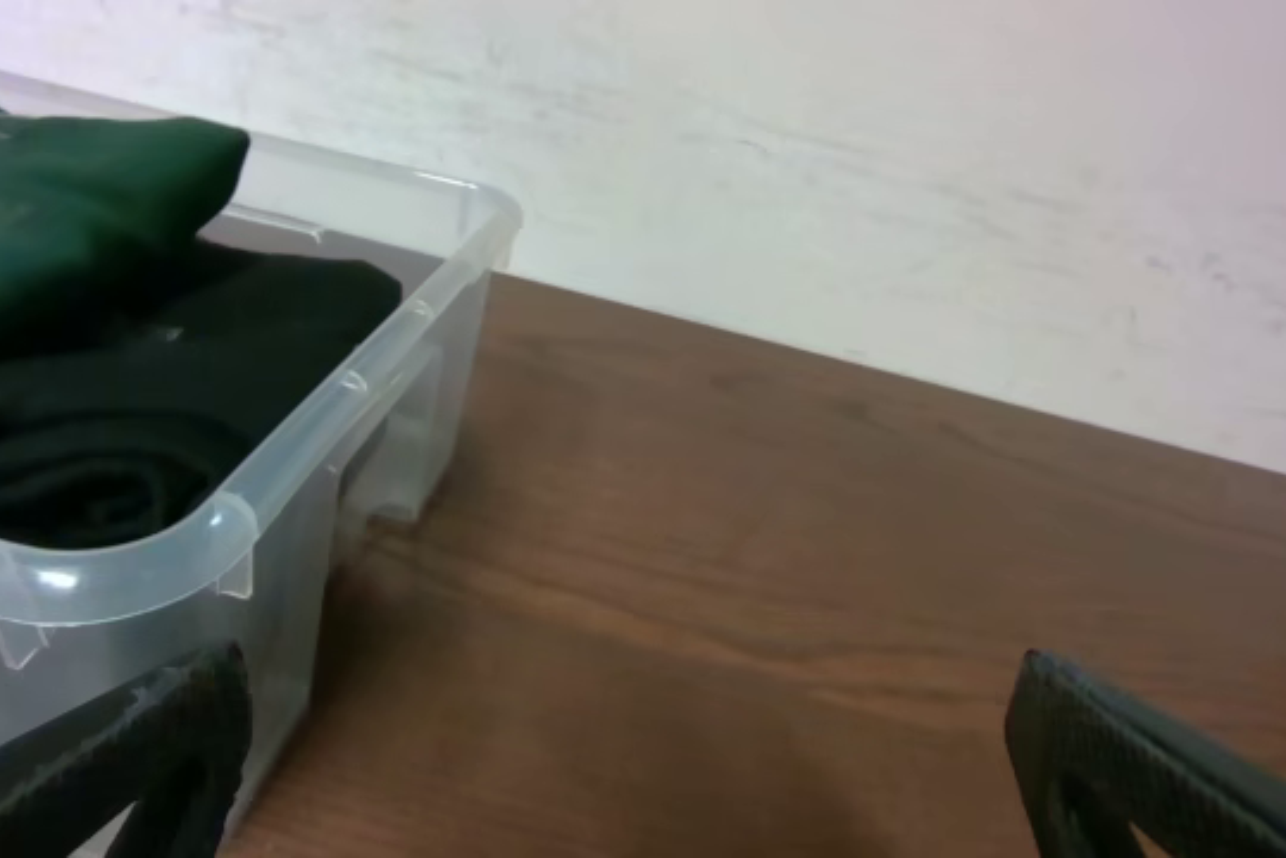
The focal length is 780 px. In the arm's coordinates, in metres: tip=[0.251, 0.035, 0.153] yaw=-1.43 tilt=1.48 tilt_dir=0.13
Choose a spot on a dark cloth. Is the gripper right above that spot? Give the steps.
Dark cloth: pixel (58, 451)
Spot straight below the gripper: below the image
Error right in the image ≈ -0.129 m
Error up in the image ≈ 0.085 m
Image right, in the arm's axes = (cos(yaw), sin(yaw)) = (cos(-1.43), sin(-1.43)) = (0.140, -0.990)
Image up, in the arm's axes = (-sin(yaw), cos(yaw)) = (0.990, 0.140)
Move = error right × image right + error up × image up = -0.129 × (0.140, -0.990) + 0.085 × (0.990, 0.140) = (0.066, 0.140) m
Target = tip + move = (0.251, 0.035) + (0.066, 0.140) = (0.317, 0.175) m
Distance to move = √(0.066² + 0.140²) = 0.155 m
Lined up (within 0.02 m)? 0.155 ≥ 0.02, so no
